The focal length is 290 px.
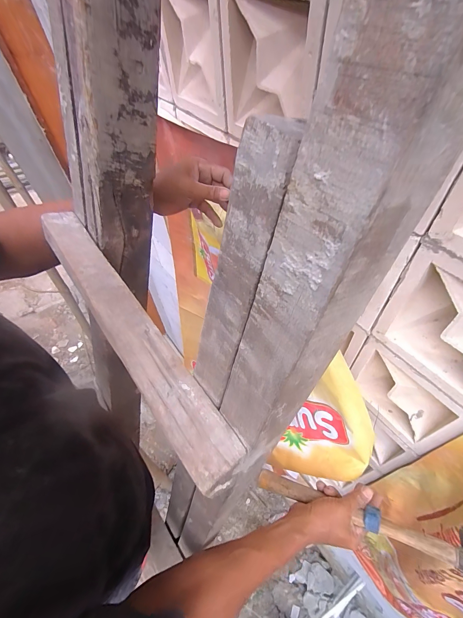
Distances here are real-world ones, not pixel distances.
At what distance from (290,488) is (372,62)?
0.538 meters

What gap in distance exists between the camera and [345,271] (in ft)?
0.369

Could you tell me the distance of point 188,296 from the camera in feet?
3.657

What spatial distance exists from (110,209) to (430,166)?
32.7cm

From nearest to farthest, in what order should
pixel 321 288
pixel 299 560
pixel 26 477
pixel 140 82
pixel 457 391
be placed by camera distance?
pixel 321 288 → pixel 26 477 → pixel 140 82 → pixel 457 391 → pixel 299 560

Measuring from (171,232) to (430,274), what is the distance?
765 mm

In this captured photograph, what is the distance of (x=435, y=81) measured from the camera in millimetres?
77

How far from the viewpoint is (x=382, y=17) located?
82 millimetres

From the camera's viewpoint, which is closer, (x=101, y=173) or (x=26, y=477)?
(x=26, y=477)

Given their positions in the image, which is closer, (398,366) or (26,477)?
(26,477)

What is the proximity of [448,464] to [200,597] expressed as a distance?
45.7cm

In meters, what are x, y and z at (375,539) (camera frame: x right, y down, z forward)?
(0.490, 0.785, 0.903)

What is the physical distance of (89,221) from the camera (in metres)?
0.375

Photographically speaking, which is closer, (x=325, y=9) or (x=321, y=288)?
(x=321, y=288)

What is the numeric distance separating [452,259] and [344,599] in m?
1.863

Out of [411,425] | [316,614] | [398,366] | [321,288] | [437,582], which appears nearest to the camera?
[321,288]

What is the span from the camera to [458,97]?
3.35 inches

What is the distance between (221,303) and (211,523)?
0.912 feet

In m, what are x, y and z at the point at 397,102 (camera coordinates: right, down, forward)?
(0.048, -0.059, 0.084)

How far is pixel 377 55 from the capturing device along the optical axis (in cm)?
8.5

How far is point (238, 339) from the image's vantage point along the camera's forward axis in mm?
182

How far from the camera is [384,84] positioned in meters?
0.085

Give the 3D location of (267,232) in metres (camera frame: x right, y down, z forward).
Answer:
(0.018, -0.036, 0.140)
